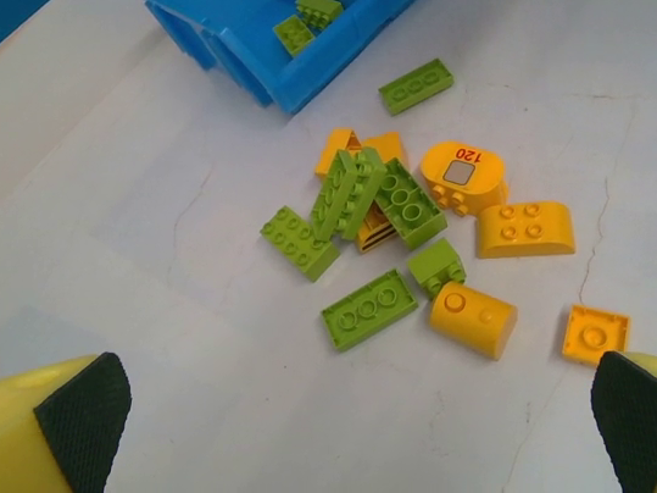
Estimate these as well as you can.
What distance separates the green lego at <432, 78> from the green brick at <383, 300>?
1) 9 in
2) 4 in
1
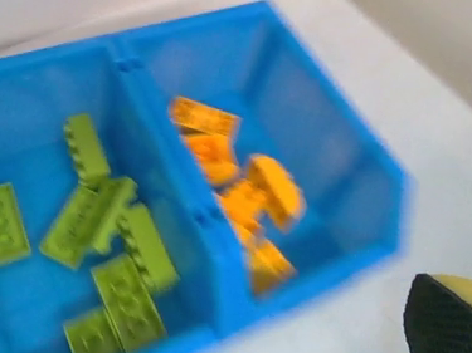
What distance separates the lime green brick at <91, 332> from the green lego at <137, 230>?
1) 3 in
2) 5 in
1
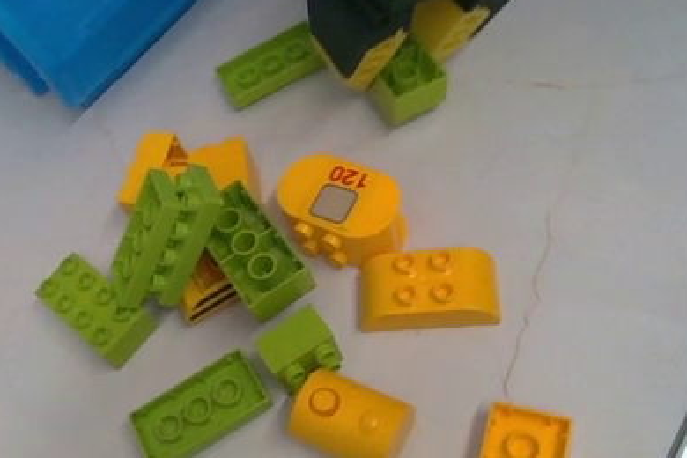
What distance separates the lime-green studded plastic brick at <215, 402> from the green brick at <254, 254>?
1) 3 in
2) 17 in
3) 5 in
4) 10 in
1
